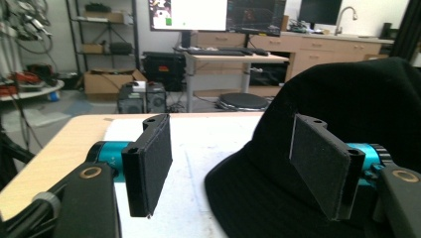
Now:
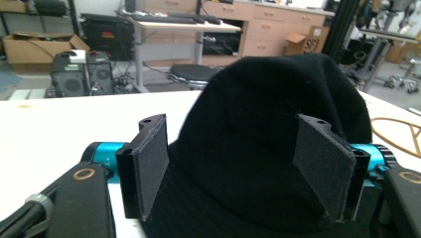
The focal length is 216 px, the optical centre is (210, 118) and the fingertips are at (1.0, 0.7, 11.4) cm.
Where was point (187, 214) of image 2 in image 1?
[263, 209]
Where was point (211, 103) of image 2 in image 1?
[285, 106]
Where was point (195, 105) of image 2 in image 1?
[269, 107]
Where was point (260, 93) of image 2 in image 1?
[334, 95]
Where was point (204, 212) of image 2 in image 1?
[280, 206]
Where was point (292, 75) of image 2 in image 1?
[369, 76]
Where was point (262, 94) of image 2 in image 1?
[336, 96]
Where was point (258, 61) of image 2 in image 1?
[332, 66]
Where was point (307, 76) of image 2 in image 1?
[386, 75]
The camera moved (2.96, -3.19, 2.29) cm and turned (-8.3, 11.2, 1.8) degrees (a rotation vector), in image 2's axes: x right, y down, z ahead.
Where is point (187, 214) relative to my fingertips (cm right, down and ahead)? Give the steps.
In image 1: (263, 209)
Lens distortion: small
With the camera's turn undone = (263, 209) rotated by (8.3, -11.2, -1.8) degrees = (220, 171)
Parallax in y = 171 - 214 = -43 px
Pixels from centre = 171 - 118 = 53 px
Depth = (focal length * move down - pixels from centre * move ahead) / parallax = (216 * (-3.19) - 53 * 2.29) / (-43) = (-689.04 - 121.37) / (-43) = -810.41 / (-43) = 18.8 cm
Right of the camera = (x - centre x) * depth / focal length = (187 - 210) * 18.8 / 216 = -2.0 cm
Down from the camera = (y - centre y) * depth / focal length = (214 - 118) * 18.8 / 216 = 8.4 cm
Offset = (right, down, depth) - fingertips = (-2.0, 8.4, 18.8) - (1.0, 0.7, 11.4) = (-3.0, 7.7, 7.4) cm
Would closing now pinch that exact spot? no
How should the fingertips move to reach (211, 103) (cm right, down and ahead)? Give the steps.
In image 1: (285, 106)
Lens distortion: small
With the camera's turn undone = (285, 106) rotated by (8.3, -11.2, -1.8) degrees = (240, 74)
Parallax in x = 240 - 211 = 29 px
Pixels from centre = 240 - 210 = 30 px
Depth = (focal length * move right - pixels from centre * move ahead) / parallax = (216 * 2.96 - 30 * 2.29) / 29 = (639.36 - 68.7) / 29 = 570.66 / 29 = 19.7 cm
Right of the camera = (x - centre x) * depth / focal length = (211 - 210) * 19.7 / 216 = 0.1 cm
Down from the camera = (y - centre y) * depth / focal length = (103 - 118) * 19.7 / 216 = -1.4 cm
Offset = (right, down, depth) - fingertips = (0.1, -1.4, 19.7) - (1.0, 0.7, 11.4) = (-0.9, -2.1, 8.3) cm
Would closing now pinch that exact spot? no
